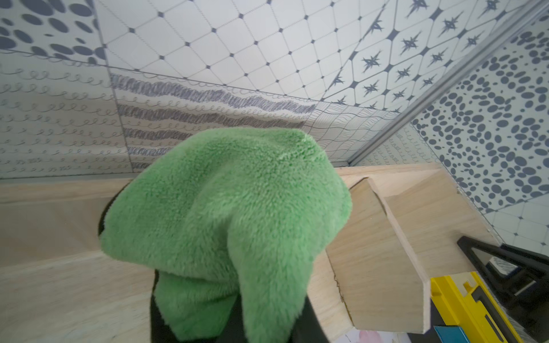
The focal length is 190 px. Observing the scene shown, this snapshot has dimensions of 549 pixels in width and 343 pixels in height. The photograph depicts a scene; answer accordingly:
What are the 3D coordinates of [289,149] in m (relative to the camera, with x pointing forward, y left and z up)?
(0.085, -0.008, 0.008)

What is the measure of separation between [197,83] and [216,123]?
0.103 meters

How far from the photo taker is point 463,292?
0.458 metres

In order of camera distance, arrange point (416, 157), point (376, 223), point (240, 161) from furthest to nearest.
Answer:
point (416, 157)
point (376, 223)
point (240, 161)

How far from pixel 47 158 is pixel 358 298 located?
23.18 inches

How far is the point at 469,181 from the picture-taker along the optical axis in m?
0.550

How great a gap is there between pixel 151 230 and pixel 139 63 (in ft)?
0.994

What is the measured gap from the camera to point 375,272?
0.728 feet

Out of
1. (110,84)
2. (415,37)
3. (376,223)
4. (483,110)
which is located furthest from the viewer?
(483,110)

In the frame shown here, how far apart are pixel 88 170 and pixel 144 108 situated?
0.223 metres

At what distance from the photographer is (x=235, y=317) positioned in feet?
0.208

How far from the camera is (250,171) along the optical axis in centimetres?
8.0

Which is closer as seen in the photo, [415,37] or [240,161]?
[240,161]

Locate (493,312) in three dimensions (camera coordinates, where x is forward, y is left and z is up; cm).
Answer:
(46.4, -53.6, -33.0)

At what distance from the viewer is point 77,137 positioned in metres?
0.359

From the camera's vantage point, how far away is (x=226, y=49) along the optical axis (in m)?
0.317

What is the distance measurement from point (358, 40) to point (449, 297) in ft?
1.911

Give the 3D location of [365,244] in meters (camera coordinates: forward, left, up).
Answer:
(0.233, -0.114, -0.088)

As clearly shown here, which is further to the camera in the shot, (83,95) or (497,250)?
(83,95)

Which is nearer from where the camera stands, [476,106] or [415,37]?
[415,37]

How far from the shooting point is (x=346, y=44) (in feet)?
1.248

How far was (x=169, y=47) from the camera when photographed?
0.944 ft

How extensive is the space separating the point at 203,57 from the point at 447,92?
70.2cm
